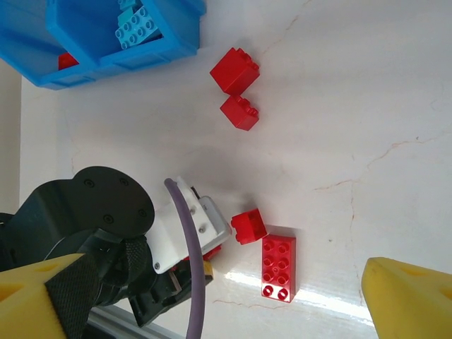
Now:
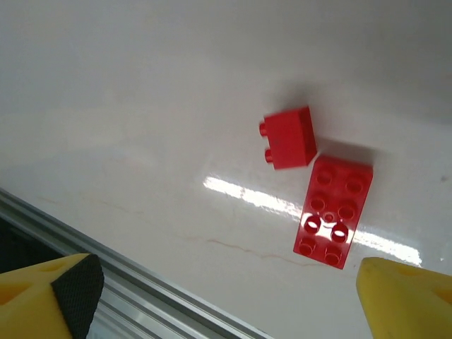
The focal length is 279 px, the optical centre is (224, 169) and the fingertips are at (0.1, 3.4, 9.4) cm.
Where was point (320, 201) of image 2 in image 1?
[268, 260]
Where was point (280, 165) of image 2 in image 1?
[242, 242]
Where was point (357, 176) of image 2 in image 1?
[284, 243]
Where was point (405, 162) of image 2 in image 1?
[310, 233]
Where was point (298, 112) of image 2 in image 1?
[250, 212]
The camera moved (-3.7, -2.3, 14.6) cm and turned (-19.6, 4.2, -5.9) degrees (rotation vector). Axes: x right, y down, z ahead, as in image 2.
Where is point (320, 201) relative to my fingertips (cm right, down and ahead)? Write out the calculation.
In image 1: (268, 260)
Lens distortion: small
With the camera's turn undone = (268, 260) rotated by (19.6, -4.2, 5.9) degrees = (241, 164)
Disparity in x = 241 - 320 = -79 px
Pixels from centre = 241 - 224 = 17 px
Depth = (focal length · move right - pixels from centre · move ahead) / disparity = (279 · (-3.7) - 17 · 14.6) / (-79) = (-1032.3 - 248.2) / (-79) = -1280.5 / (-79) = 16.2 cm
Right of the camera = (x - centre x) · depth / focal length = (320 - 224) · 16.2 / 279 = 5.6 cm
Down from the camera = (y - centre y) · depth / focal length = (201 - 169) · 16.2 / 279 = 1.9 cm
From the fingertips = (right, down, depth) - fingertips = (5.6, 1.9, 16.2) - (0.1, 3.4, 9.4) = (5.5, -1.5, 6.8) cm
Between the fingers? no
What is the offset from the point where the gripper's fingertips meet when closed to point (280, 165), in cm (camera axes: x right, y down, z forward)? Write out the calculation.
In image 1: (242, 242)
Lens distortion: small
With the camera's turn undone = (242, 242) rotated by (19.6, -4.2, 5.9) degrees = (219, 145)
Disparity in x = 219 - 280 = -61 px
Pixels from centre = 219 - 224 = -5 px
Depth = (focal length · move right - pixels from centre · move ahead) / disparity = (279 · (-3.7) - (-5) · 14.6) / (-61) = (-1032.3 - (-73)) / (-61) = -959.3 / (-61) = 15.7 cm
Right of the camera = (x - centre x) · depth / focal length = (280 - 224) · 15.7 / 279 = 3.2 cm
Down from the camera = (y - centre y) · depth / focal length = (165 - 169) · 15.7 / 279 = -0.2 cm
From the fingertips = (right, down, depth) - fingertips = (3.2, -0.2, 15.7) - (0.1, 3.4, 9.4) = (3.1, -3.6, 6.3) cm
Between the fingers? no
